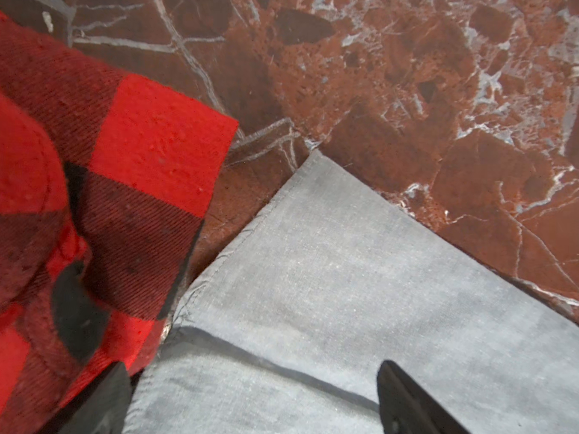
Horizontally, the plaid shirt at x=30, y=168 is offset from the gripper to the left.
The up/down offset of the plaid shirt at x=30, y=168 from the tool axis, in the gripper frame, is 6.5 cm up.
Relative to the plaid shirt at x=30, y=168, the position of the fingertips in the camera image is lower.
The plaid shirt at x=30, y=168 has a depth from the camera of 7.1 cm.
